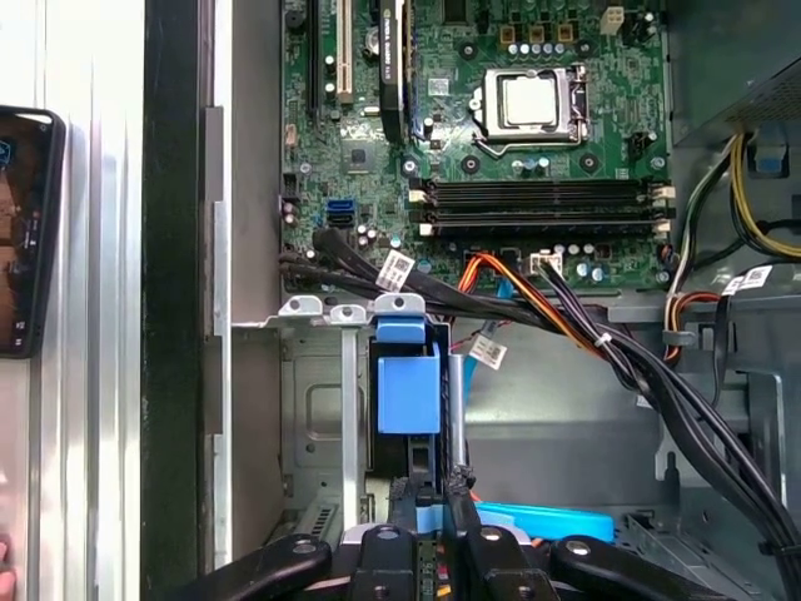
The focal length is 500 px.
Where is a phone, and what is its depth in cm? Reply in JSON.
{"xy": [25, 224], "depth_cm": 32.4}
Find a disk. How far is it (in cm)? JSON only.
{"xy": [408, 388], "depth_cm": 16.8}
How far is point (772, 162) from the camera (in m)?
0.319
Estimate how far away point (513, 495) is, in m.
0.321
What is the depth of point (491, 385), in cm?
32.5
